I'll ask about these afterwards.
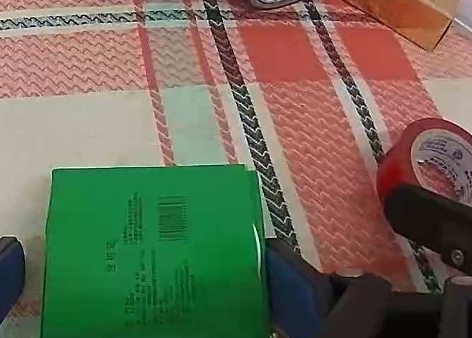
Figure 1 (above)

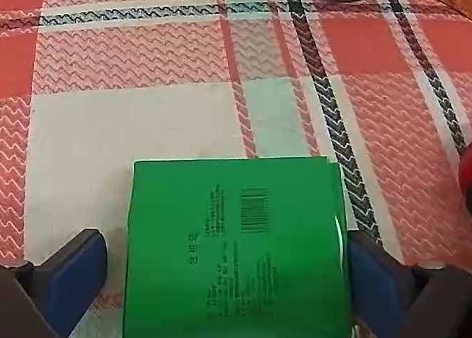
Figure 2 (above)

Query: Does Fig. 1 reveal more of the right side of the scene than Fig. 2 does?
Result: Yes
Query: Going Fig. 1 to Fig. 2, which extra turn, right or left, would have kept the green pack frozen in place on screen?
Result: Right
